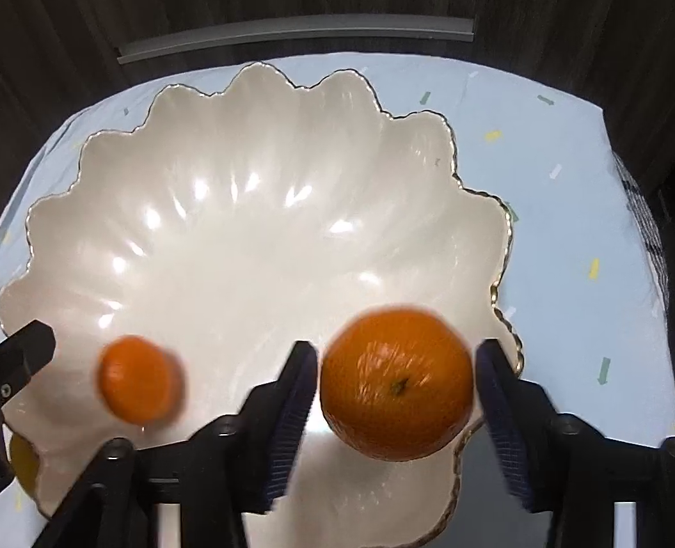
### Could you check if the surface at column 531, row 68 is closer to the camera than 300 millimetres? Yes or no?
no

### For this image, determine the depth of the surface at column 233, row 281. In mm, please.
232 millimetres

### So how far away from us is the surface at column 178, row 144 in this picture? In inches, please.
9.4 inches

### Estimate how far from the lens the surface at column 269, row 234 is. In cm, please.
24.1 centimetres

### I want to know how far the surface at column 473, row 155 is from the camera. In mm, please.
252 millimetres

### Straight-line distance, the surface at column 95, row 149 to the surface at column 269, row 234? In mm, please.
137 millimetres

